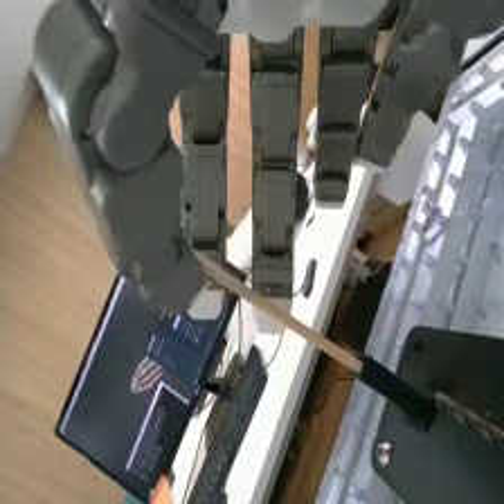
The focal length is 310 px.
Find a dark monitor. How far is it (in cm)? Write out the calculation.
Position in the image: (136, 392)
Opposite edges: (87, 356), (197, 402)
Span in the image = √((197 − 87)² + (402 − 356)²) = 119 px
Actual span ≈ 32.6 cm
Distance from the camera = focal length × actual span ÷ span in the image = 310 × 32.6 ÷ 119 = 84.9 cm
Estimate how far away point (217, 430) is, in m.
0.79
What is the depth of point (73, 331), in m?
2.42
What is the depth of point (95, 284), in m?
2.48
